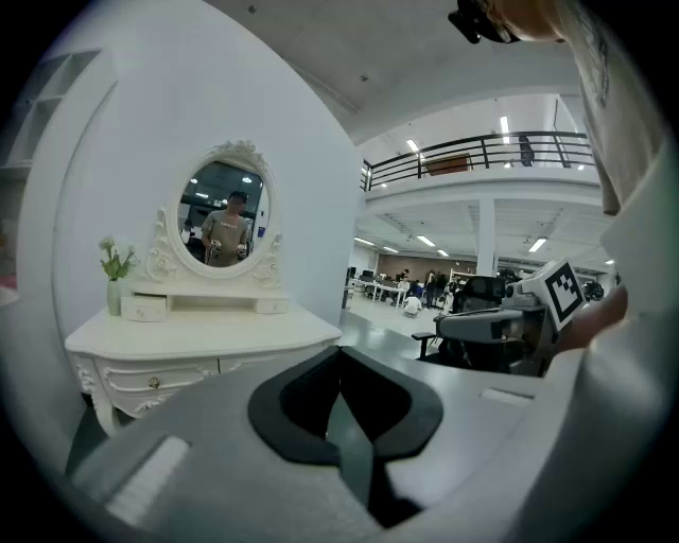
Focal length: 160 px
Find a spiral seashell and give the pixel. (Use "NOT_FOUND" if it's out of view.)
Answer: NOT_FOUND
